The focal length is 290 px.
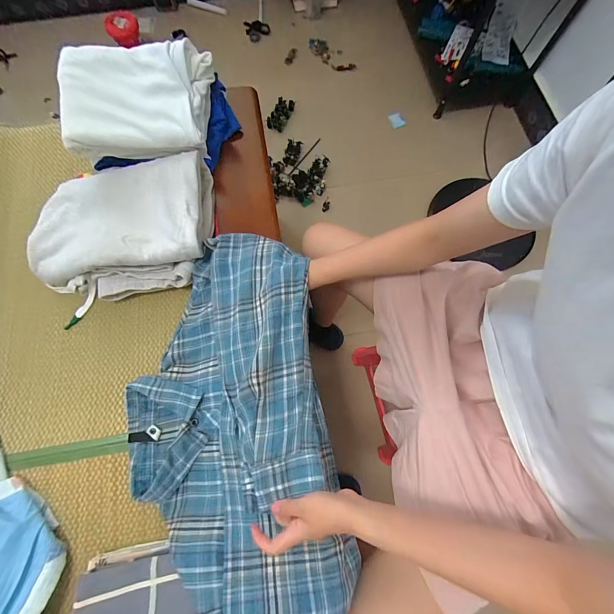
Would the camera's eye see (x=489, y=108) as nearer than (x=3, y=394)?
No

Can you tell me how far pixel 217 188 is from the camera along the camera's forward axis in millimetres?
636

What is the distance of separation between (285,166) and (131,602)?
4.057 ft

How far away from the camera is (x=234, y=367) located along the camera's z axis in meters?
0.453

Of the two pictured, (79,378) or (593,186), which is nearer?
(593,186)

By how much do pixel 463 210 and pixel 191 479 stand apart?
56.1 centimetres

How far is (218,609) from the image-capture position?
0.372m

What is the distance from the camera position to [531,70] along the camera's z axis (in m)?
1.114

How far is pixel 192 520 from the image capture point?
438 mm

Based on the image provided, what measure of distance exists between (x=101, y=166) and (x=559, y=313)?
76.0 centimetres

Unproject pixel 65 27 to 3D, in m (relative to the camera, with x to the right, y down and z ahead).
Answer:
(-0.990, -1.143, 1.186)

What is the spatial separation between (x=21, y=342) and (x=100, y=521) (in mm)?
347

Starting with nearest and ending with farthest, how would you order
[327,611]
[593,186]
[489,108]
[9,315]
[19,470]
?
[593,186] → [327,611] → [19,470] → [9,315] → [489,108]

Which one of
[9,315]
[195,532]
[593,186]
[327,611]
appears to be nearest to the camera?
[593,186]

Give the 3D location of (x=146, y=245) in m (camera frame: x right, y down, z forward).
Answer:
(-0.276, -0.105, 0.500)

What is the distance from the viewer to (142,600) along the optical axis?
382 mm

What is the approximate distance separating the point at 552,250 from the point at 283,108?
124.9 cm

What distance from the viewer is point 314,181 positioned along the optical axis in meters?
1.119

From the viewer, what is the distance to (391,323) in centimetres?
47.4

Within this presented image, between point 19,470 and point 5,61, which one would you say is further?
point 5,61

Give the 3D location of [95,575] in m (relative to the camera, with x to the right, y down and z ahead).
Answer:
(-0.286, 0.363, 0.391)

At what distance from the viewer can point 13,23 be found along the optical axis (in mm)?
1221

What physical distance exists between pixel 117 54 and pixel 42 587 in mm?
854
